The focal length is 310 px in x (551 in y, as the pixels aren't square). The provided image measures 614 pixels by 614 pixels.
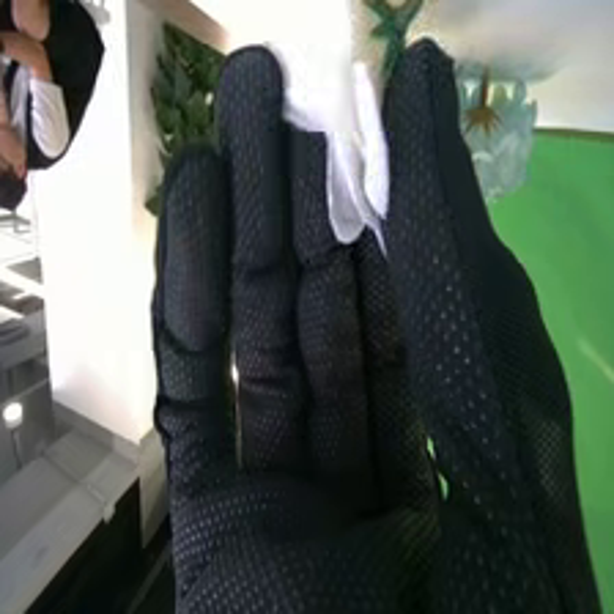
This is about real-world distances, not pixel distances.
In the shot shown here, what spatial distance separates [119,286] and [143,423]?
788 mm

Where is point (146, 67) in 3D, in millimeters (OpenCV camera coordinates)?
(-1241, -1017, 2335)

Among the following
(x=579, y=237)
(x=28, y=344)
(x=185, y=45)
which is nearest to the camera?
(x=579, y=237)

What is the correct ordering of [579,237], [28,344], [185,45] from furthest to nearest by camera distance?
[28,344], [185,45], [579,237]

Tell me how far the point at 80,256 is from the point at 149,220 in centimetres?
75.5

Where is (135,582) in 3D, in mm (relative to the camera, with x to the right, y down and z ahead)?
(-1710, 1533, 3011)

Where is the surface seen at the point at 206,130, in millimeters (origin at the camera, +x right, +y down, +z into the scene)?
(-822, -784, 2462)

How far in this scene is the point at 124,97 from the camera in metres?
2.265

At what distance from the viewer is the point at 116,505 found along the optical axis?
285.9cm

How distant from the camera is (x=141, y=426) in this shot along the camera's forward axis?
9.575 feet

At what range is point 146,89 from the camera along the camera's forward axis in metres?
2.361

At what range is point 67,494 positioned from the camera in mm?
2840

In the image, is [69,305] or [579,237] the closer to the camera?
[579,237]

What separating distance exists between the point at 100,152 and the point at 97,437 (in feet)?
5.527

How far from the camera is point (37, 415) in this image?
10.880ft

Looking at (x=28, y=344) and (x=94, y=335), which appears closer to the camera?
(x=94, y=335)

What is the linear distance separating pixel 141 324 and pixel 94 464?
3.457ft

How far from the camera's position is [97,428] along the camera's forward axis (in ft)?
10.209

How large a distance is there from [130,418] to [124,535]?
668 millimetres

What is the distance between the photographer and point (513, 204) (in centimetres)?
96.7

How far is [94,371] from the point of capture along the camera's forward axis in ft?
9.782

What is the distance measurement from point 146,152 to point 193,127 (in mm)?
389
